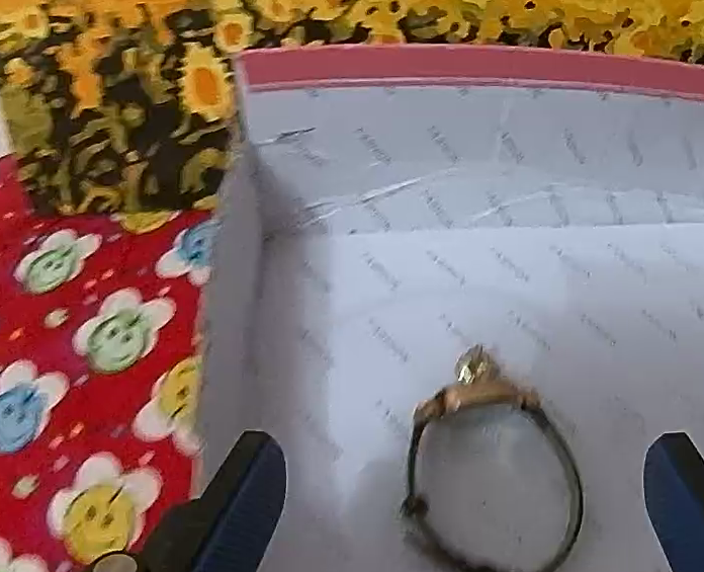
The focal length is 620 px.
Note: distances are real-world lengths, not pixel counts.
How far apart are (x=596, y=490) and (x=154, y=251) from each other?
204 millimetres

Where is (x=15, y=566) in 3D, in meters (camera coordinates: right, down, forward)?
(-0.119, 0.093, 0.176)

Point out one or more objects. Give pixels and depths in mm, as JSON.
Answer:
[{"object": "gold ornament", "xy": [494, 474], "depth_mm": 194}, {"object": "white box", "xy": [322, 281], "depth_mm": 252}]

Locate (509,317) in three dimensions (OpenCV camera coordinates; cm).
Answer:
(6.0, 1.2, 23.6)

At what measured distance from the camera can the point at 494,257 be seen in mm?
257

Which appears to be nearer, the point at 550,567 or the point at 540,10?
the point at 550,567

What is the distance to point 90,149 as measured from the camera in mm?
262

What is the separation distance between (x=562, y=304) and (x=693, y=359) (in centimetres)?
5.8

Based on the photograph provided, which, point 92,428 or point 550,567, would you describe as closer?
point 550,567

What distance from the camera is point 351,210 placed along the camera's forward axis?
0.862ft

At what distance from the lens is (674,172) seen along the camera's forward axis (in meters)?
0.245

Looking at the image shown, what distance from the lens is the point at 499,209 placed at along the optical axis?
0.865 feet

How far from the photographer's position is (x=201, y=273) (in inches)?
10.18

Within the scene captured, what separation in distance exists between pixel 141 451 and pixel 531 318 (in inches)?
6.07

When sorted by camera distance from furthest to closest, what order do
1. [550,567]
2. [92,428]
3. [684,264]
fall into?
1. [684,264]
2. [92,428]
3. [550,567]

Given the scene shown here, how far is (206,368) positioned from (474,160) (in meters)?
0.136

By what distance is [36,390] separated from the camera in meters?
0.222

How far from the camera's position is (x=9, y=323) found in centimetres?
24.3
